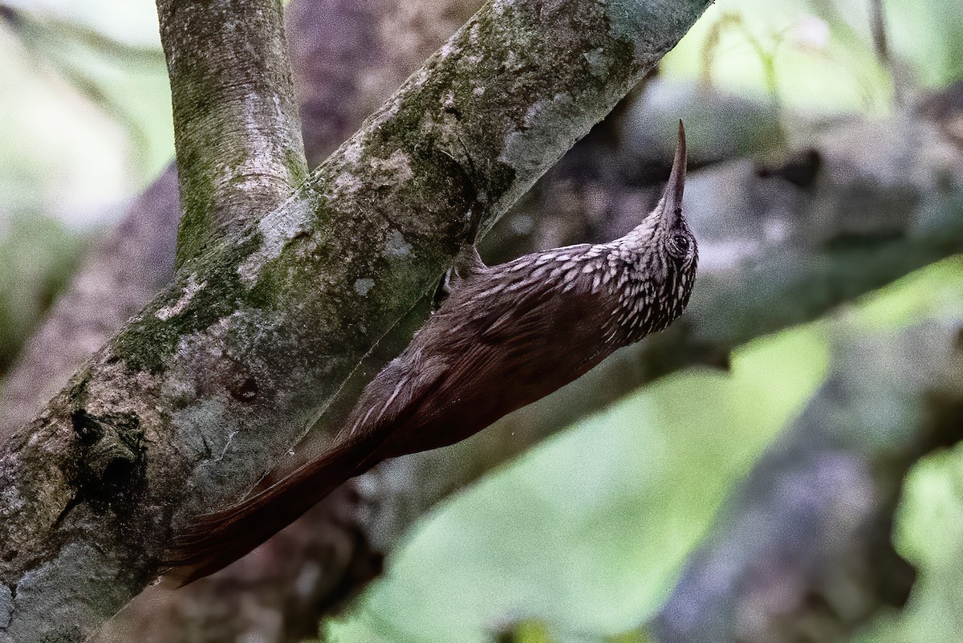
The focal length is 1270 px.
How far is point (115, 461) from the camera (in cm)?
35.1
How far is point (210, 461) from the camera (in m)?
0.363
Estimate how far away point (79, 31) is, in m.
0.608
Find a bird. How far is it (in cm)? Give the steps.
Location: (477, 363)
Edge pixels: (168, 571), (684, 224)
Size in the image = sqrt((684 - 168)^2 + (571 - 224)^2) = 622 px
Physical size: about 21.0 cm
Distance from the camera = focal length * physical size / size in the image = 1270 * 21.0 / 622 = 42.9 cm
